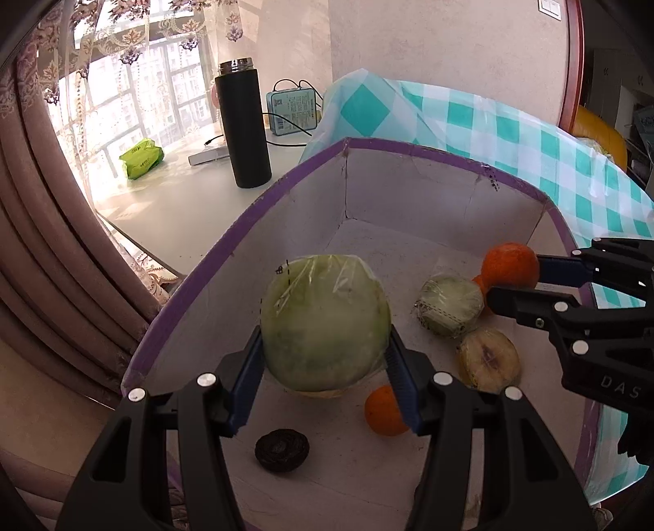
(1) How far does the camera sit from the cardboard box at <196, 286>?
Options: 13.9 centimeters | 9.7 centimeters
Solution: 13.9 centimeters
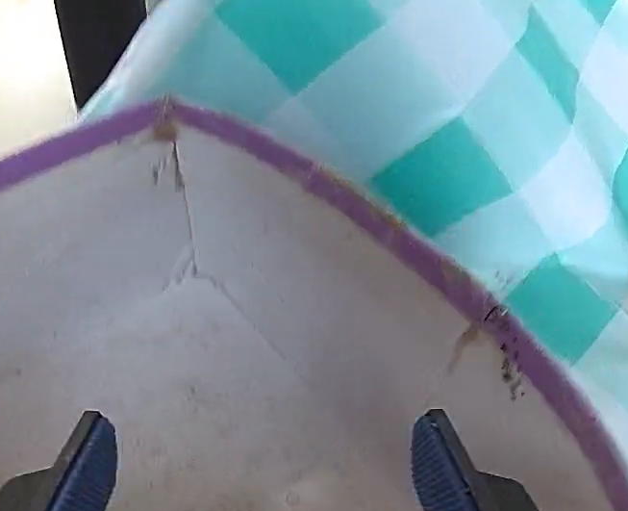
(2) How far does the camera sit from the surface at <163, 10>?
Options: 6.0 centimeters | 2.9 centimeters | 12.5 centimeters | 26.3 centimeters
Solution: 26.3 centimeters
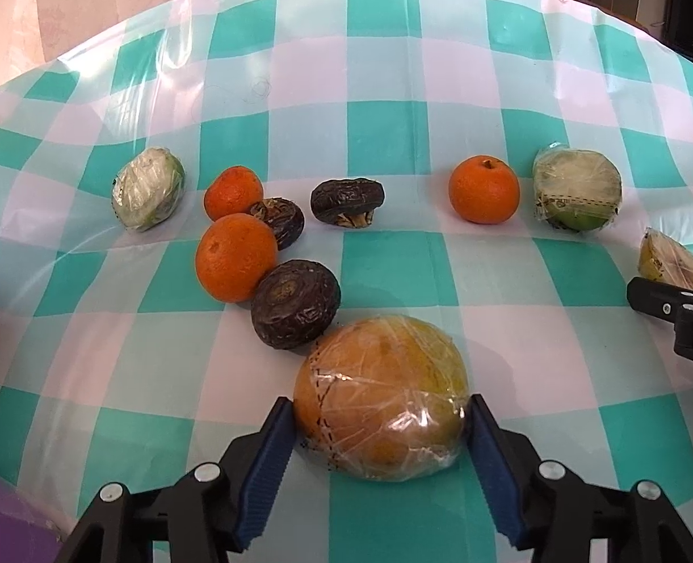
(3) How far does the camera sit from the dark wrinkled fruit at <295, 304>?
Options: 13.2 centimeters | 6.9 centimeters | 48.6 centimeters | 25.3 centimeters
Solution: 13.2 centimeters
